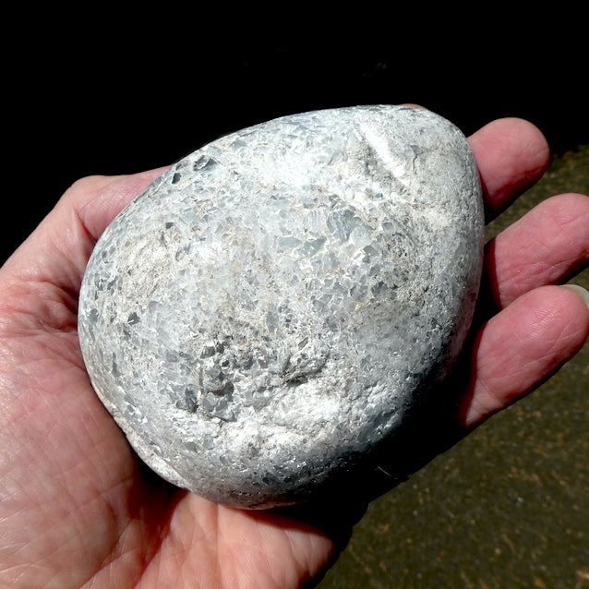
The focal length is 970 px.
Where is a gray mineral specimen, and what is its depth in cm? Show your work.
Position in the image: (284, 297)
Endpoints: (129, 441), (462, 134)
Span in the image = √((462 - 129)² + (441 - 134)²) = 453 px
Real span ≈ 10.5 cm
Distance from the camera = focal length × real span / span in the image = 970 × 10.5 / 453 = 22.5 cm
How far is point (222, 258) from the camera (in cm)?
22.3
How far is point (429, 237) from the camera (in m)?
0.230
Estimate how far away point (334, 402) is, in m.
0.222
